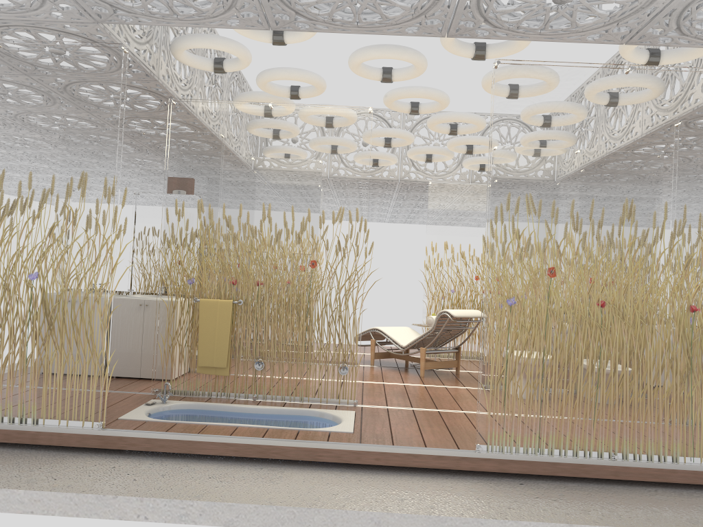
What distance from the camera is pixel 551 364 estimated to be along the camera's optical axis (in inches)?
157

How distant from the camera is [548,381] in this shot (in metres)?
3.98

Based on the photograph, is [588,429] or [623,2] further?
[588,429]

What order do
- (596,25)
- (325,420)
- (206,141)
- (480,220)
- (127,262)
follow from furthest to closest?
(480,220)
(127,262)
(206,141)
(325,420)
(596,25)

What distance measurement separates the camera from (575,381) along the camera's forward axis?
3975mm

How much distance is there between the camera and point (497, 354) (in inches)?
157

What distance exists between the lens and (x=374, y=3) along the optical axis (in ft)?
12.2

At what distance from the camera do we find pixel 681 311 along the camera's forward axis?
3.97 meters

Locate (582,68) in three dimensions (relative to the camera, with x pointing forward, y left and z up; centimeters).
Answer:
(403, -153, 129)

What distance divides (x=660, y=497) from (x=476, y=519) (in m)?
1.34

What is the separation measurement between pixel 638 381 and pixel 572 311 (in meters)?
0.63

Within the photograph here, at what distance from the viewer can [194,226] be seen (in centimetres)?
533

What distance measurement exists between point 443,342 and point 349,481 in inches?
157

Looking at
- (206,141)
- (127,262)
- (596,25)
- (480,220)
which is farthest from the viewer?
(480,220)

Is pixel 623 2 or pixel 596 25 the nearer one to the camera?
pixel 623 2

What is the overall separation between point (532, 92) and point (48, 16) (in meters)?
3.34

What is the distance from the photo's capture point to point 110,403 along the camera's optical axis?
16.0 ft

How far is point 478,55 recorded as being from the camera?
5.05 meters

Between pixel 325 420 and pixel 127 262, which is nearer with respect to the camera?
pixel 325 420

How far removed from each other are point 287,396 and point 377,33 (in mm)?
3026

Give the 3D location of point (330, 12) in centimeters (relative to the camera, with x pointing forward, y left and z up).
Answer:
(390, 13, 161)

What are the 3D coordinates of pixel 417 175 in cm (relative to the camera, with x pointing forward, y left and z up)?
(1037, -112, 150)

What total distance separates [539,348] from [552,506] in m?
0.97
